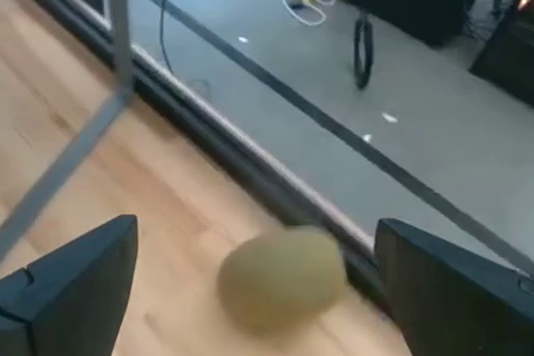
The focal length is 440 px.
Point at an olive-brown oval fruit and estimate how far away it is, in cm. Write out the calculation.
Pixel: (283, 277)
Endpoints: (226, 310), (339, 247)
Size in the image = sqrt((339 - 226)^2 + (310 - 247)^2) = 129 px
Real size: about 7.3 cm
Depth = focal length * real size / size in the image = 440 * 7.3 / 129 = 24.9 cm
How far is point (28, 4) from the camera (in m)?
0.437
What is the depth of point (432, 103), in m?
1.867
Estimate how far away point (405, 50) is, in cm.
211.9
